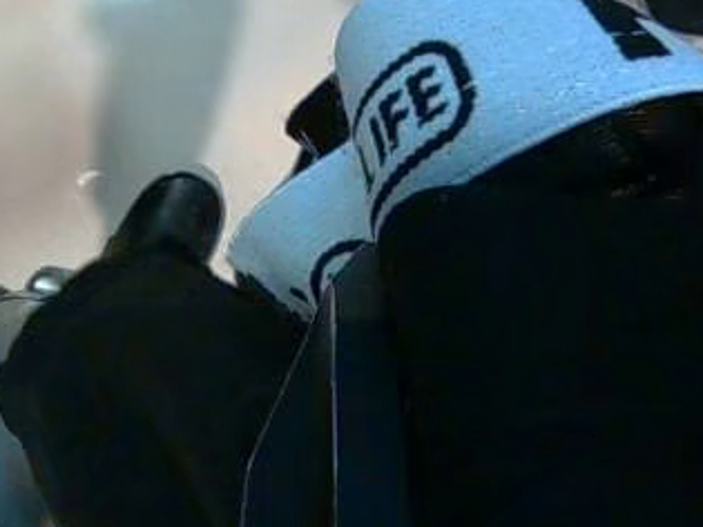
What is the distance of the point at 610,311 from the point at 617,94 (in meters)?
0.032

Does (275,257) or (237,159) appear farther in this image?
(237,159)

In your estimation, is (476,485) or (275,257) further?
(275,257)

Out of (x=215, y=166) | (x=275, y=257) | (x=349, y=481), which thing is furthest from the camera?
(x=215, y=166)

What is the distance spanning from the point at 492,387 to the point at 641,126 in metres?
0.042

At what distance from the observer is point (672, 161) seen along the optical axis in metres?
0.104

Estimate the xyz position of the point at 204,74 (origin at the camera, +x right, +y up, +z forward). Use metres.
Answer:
(-0.112, 0.143, 0.671)

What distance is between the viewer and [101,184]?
680mm

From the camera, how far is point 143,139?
2.219ft

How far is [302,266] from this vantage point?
139 millimetres

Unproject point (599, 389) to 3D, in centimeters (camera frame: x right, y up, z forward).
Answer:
(2.0, -1.0, 7.7)

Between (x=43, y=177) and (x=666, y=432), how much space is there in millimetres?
657

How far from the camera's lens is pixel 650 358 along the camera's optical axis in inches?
3.12

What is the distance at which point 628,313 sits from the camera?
0.272 feet

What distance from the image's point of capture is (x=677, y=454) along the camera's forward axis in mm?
74

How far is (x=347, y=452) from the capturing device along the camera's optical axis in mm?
74

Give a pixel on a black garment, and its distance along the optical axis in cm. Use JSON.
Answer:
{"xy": [617, 456], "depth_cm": 7.3}
